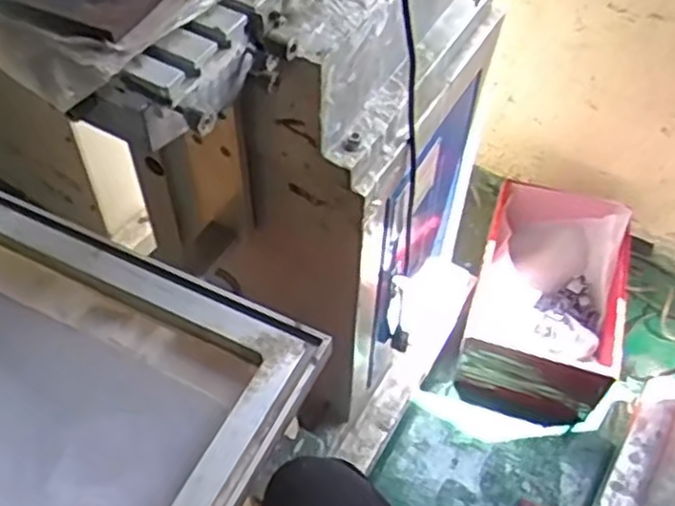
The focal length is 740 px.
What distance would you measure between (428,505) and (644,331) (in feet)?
1.749

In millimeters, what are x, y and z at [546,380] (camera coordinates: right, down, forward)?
(342, 208, 1224)

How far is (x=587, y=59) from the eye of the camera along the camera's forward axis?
1266mm

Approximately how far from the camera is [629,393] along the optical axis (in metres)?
1.314

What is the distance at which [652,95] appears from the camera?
123.5 centimetres

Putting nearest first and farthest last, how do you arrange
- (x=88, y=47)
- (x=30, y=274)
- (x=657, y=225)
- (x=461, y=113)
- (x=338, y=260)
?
(x=88, y=47), (x=30, y=274), (x=338, y=260), (x=461, y=113), (x=657, y=225)

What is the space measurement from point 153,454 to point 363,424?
622 millimetres

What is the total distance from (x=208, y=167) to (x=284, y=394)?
28.7cm

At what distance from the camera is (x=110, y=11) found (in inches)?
18.73

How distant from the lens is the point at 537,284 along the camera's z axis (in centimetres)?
136.1

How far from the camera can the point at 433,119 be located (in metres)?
0.871

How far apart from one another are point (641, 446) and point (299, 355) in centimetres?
80.4

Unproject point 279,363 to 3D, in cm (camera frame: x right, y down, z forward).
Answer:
(-4.5, 8.5, 56.8)

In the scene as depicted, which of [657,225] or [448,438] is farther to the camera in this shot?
[657,225]

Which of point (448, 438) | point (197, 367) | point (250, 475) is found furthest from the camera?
point (448, 438)

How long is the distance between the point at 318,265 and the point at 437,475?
21.71 inches

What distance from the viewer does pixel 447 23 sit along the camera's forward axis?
85.7 centimetres

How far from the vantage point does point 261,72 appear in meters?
0.622

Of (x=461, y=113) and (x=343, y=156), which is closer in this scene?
(x=343, y=156)

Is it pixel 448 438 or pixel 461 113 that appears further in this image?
pixel 448 438

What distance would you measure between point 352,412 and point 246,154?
54.7 cm

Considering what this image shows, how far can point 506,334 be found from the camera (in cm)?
127.3

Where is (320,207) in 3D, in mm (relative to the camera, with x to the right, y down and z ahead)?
(-18, -47, 763)
